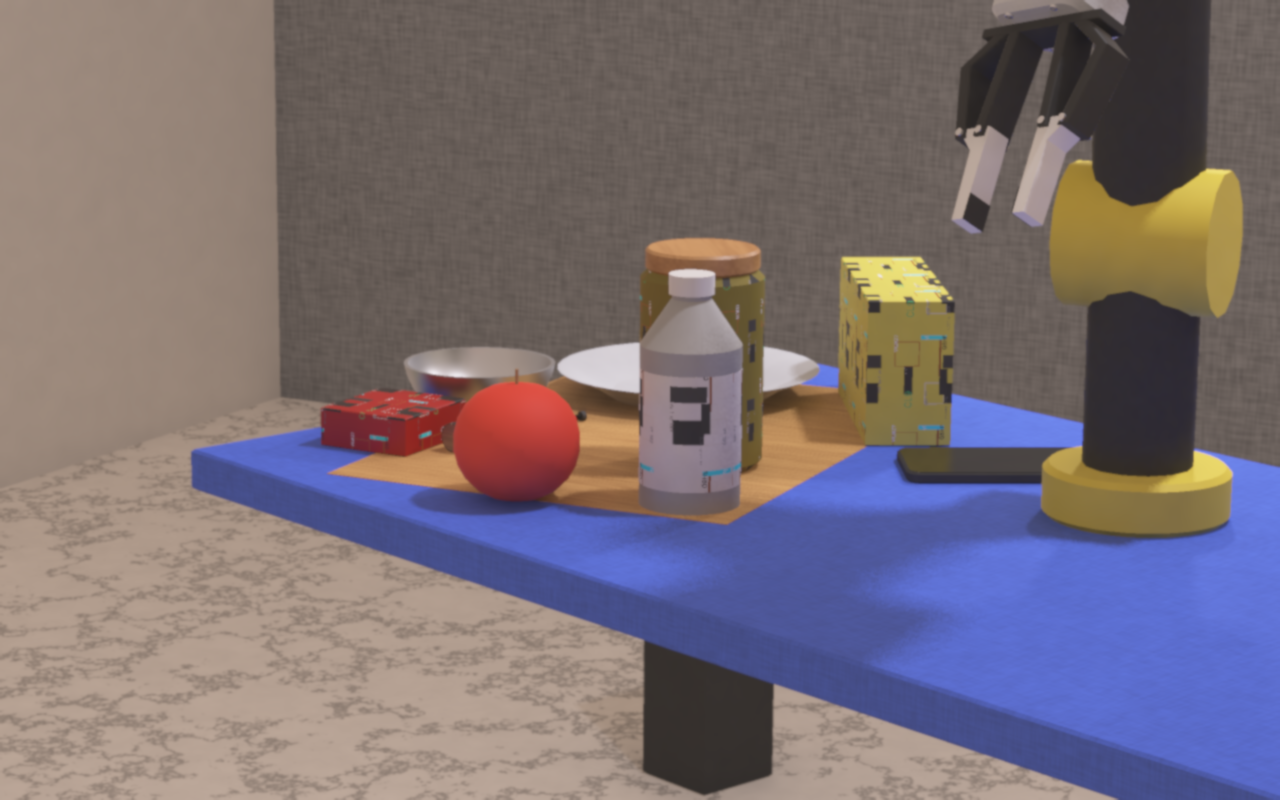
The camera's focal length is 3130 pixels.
Prompt: Depth estimate for the surface at [993, 718], please.
Response: Roughly 166 centimetres

Prompt: Compute the norm of the vector from the bottle at pixel [690, 404] to the box at pixel [389, 421].
Response: Roughly 27 centimetres

Prompt: How far away does the bottle at pixel [690, 404] sit from the point where this was shot?
Response: Roughly 202 centimetres

Prompt: How far from the camera would you say the box at pixel [389, 421] is?
Response: Roughly 219 centimetres

Prompt: Estimate how far from the lens the surface at [720, 401] is.
Response: Roughly 203 centimetres

